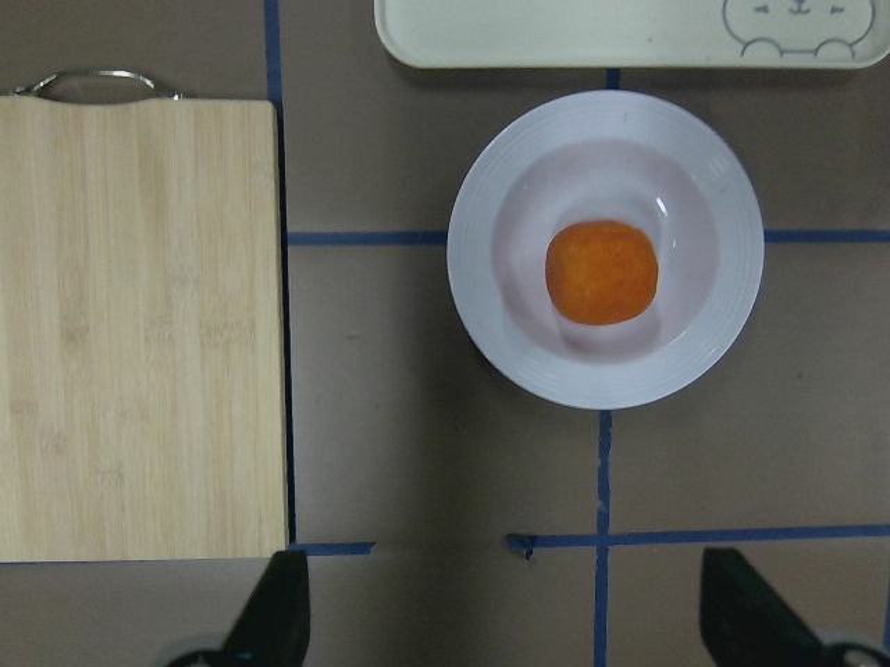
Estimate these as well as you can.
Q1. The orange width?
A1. 2.8 inches

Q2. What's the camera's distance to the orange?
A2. 16.1 inches

